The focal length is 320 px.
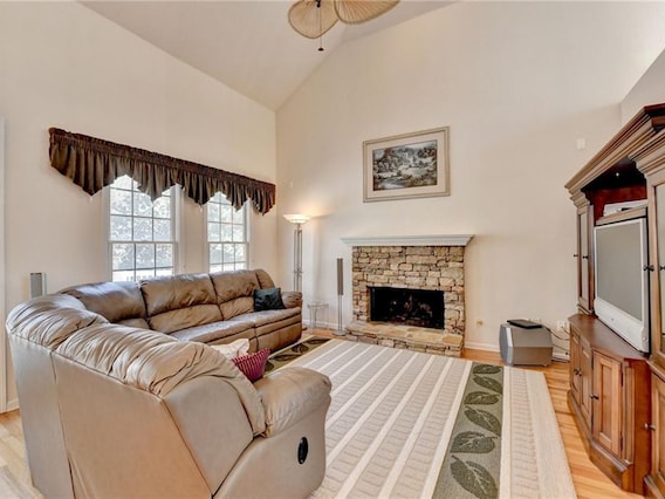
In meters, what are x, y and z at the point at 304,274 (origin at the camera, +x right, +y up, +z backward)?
(-0.47, -0.44, -5.60)

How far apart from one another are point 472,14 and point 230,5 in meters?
3.09

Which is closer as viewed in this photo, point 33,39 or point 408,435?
point 408,435

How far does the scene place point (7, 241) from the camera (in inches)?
112

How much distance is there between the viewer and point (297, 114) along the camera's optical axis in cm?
564

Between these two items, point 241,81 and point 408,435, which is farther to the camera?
point 241,81

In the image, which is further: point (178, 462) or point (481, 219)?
point (481, 219)

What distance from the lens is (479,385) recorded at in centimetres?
300

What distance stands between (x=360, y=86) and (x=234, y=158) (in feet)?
7.50

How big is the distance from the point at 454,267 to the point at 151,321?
366 cm

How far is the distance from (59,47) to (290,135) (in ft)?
10.5

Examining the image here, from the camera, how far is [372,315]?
16.3 ft

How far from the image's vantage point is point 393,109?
15.6ft

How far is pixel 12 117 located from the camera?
2.89 meters

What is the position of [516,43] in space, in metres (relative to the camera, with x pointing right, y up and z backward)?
(2.31, 2.57, -3.93)

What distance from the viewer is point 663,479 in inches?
59.1

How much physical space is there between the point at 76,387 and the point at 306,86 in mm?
5458

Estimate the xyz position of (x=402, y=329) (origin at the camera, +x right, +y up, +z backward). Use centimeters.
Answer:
(99, -113, -447)

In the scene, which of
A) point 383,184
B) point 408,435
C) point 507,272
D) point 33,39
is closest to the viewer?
point 408,435

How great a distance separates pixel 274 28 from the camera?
4413mm

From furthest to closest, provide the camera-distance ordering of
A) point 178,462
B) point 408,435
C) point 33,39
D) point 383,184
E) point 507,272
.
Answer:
point 383,184 > point 507,272 > point 33,39 > point 408,435 > point 178,462

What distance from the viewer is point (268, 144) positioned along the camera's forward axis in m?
5.75

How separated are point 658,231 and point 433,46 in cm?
398
